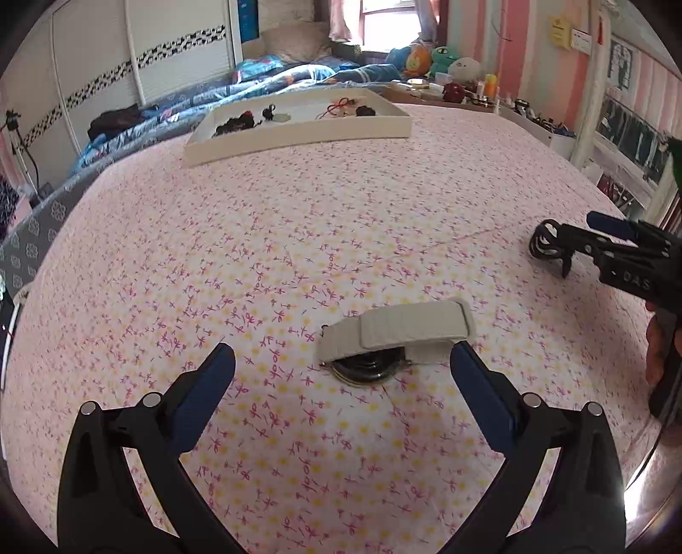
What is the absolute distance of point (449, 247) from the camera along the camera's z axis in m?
0.203

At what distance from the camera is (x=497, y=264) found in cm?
19.0

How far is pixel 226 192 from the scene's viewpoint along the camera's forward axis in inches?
10.18

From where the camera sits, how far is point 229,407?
0.123 m

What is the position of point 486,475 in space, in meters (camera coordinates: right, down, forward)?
(0.078, 0.109, 0.093)

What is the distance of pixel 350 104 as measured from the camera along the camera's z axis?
17.11 inches

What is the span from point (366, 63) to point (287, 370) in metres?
2.213

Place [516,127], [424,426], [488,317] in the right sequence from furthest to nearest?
[516,127] → [488,317] → [424,426]

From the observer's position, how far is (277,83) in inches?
43.59

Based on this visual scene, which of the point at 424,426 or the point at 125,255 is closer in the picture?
the point at 424,426

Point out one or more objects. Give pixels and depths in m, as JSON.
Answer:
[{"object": "beige strap", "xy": [397, 341], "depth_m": 0.121}]

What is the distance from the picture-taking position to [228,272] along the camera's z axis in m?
0.186

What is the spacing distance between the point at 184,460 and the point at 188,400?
7.8 cm

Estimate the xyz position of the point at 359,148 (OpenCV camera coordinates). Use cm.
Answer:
(2.4, -16.2, 32.1)

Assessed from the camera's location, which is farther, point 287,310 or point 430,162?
point 430,162

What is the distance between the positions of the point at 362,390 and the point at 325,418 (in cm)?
2.5

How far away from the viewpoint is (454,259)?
194 millimetres

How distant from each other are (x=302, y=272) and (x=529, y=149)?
1.709ft
